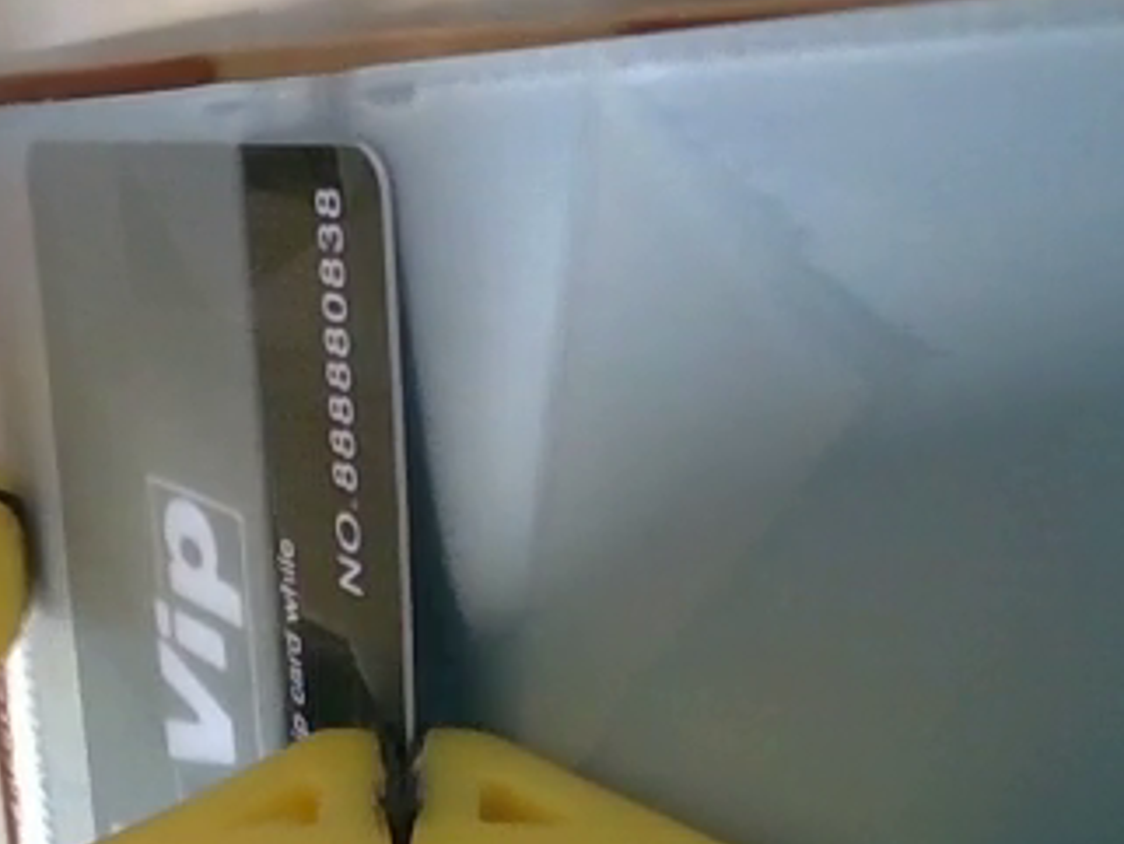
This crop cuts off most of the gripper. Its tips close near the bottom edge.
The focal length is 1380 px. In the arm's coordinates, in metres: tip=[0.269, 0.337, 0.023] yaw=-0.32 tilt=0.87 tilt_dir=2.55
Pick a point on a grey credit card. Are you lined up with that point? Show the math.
Grey credit card: at (306, 450)
Spot straight below the gripper: (538, 738)
Gap right in the picture: about -0.011 m
Gap up in the picture: about 0.023 m
Picture right, in the arm's axes = (cos(yaw), sin(yaw)) = (cos(-0.32), sin(-0.32)) = (0.949, -0.315)
Picture up, in the arm's axes = (-sin(yaw), cos(yaw)) = (0.315, 0.949)
Move = gap right * picture right + gap up * picture up = -0.011 * (0.949, -0.315) + 0.023 * (0.315, 0.949) = (-0.003, 0.025) m
Target = tip + move = (0.269, 0.337) + (-0.003, 0.025) = (0.266, 0.362) m
Distance to move = sqrt((-0.003)^2 + 0.025^2) = 0.025 m
Lined up (within 0.02 m)? 0.025 >= 0.02, so no
